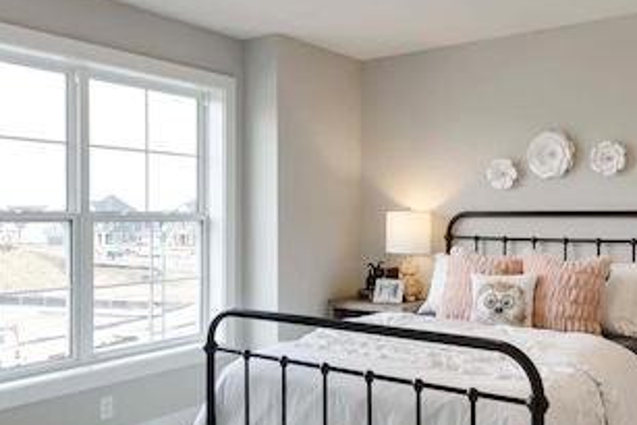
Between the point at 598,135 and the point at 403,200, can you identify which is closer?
the point at 598,135

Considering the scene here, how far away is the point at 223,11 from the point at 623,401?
294 cm

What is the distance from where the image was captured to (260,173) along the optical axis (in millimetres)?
4381

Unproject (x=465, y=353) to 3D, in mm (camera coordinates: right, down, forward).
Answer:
(605, 576, 2646)

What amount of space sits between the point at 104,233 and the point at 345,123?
75.4 inches

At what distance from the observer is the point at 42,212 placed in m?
3.54

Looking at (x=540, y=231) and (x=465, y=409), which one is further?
(x=540, y=231)

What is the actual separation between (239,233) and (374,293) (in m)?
1.00

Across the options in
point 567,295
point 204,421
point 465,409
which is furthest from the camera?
point 567,295

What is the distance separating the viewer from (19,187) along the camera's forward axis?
3.47 metres

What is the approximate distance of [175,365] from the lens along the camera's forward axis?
4.07m

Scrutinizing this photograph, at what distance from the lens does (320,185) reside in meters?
4.63

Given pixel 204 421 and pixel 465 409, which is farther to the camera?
pixel 204 421

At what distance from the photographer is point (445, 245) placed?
449 centimetres

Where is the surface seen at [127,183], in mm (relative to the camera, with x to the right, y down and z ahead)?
(-1101, -164, 3955)

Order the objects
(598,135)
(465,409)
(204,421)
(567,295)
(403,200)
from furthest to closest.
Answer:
1. (403,200)
2. (598,135)
3. (567,295)
4. (204,421)
5. (465,409)

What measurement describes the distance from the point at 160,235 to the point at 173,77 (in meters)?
0.95

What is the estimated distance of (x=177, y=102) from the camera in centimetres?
426

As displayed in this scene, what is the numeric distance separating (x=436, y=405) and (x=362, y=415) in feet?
1.01

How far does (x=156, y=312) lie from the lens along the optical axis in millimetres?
4099

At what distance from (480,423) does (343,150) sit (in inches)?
119

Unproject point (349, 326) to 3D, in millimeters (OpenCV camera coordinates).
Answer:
(121, 426, 2446)

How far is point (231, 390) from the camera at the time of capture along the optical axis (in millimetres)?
2734
